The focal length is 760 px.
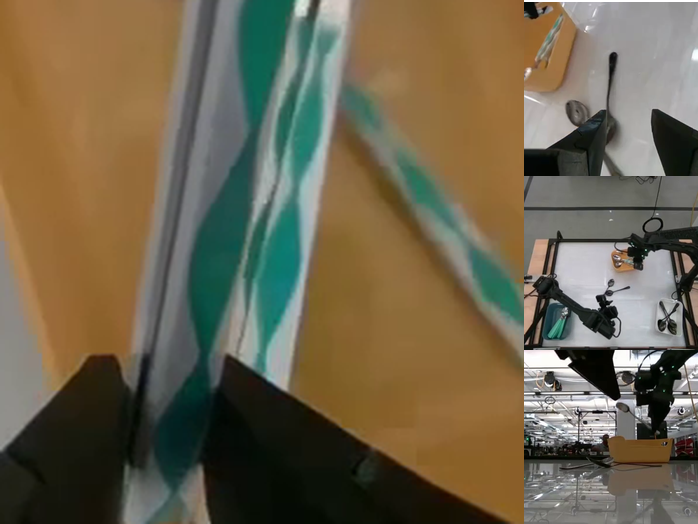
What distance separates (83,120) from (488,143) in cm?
10.2

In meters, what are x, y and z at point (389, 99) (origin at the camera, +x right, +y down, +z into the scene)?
(0.030, -0.041, 0.200)

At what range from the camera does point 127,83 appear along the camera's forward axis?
198 millimetres

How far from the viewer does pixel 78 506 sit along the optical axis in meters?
0.062

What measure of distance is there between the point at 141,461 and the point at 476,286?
0.430 ft

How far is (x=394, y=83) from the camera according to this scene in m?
0.200

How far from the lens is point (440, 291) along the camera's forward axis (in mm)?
205

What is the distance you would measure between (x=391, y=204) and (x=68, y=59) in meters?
0.092

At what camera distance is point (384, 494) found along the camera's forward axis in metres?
0.069

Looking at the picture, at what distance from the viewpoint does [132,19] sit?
0.648 ft

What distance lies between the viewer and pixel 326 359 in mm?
202

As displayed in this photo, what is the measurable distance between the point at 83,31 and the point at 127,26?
0.039 ft

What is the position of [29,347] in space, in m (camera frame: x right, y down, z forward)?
(-0.065, 0.024, 0.204)

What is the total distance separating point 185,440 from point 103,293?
0.113m

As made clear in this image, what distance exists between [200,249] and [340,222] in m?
0.125

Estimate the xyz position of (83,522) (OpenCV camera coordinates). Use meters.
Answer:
(-0.014, 0.021, 0.059)

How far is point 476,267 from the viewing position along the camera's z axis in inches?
8.04

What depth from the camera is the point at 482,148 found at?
203 millimetres
